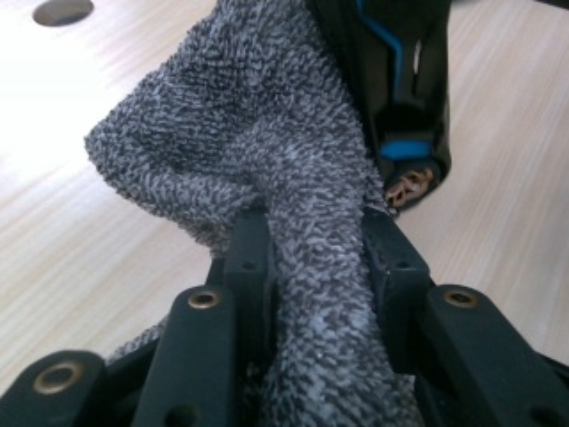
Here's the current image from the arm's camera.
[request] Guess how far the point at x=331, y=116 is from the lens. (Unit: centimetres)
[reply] Roughly 9.8 cm.
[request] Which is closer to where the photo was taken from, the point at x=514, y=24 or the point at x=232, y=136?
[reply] The point at x=232, y=136 is closer.
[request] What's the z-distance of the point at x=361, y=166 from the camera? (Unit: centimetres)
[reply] 9.6 cm, roughly.
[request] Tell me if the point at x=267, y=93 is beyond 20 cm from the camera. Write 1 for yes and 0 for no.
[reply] 0
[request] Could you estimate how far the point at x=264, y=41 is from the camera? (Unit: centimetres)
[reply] About 10.1 cm.
